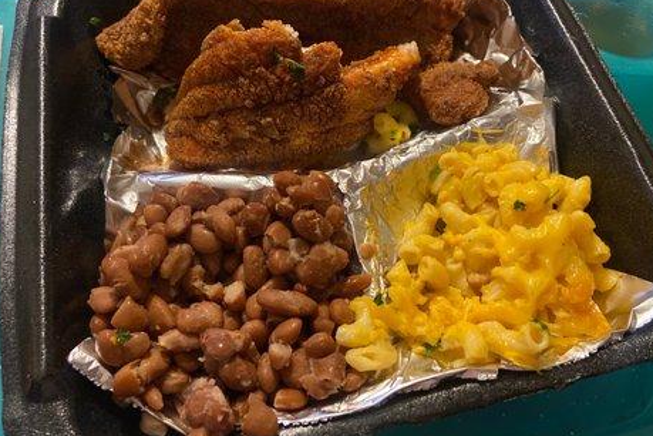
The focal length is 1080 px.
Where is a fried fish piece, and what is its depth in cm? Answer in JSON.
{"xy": [288, 2], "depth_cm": 42.3}
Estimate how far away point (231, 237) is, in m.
0.39
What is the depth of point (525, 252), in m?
0.38
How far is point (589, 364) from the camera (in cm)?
35.1
